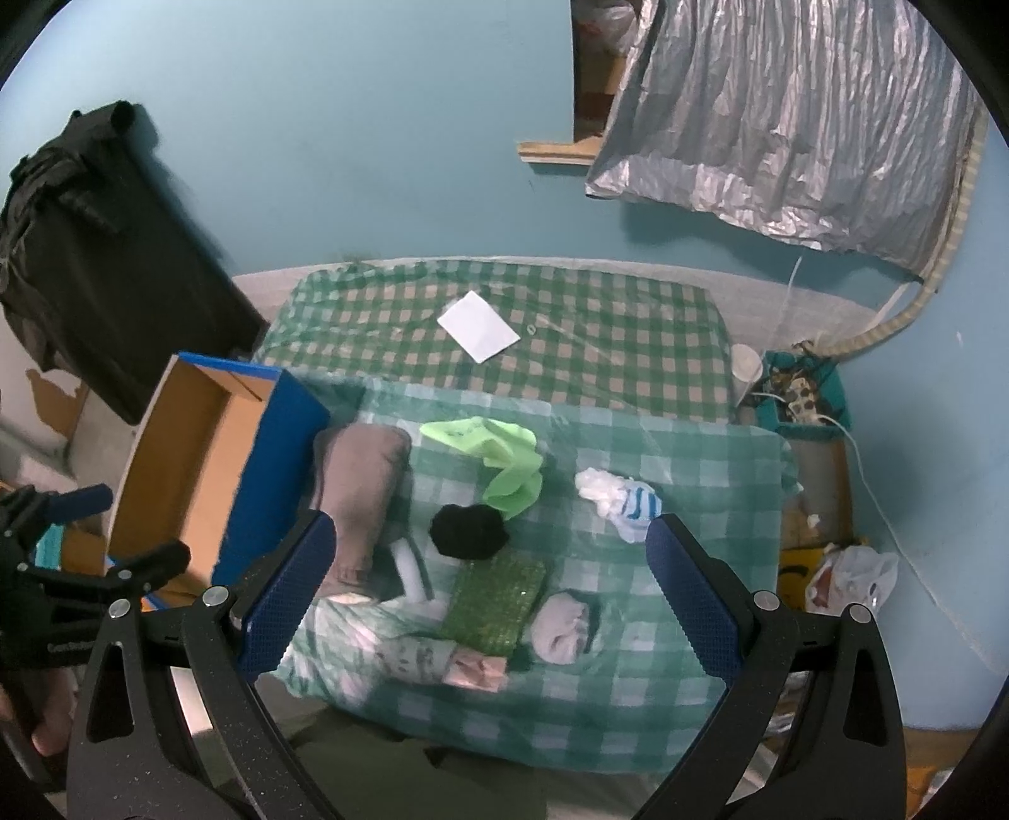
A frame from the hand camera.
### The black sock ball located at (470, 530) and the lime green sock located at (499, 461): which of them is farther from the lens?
the lime green sock

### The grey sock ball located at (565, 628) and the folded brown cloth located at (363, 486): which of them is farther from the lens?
the folded brown cloth

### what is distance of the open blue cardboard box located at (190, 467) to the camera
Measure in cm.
43.6 cm

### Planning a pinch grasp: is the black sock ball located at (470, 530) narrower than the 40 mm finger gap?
no

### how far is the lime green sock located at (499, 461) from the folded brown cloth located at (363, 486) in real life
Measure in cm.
13.8 cm

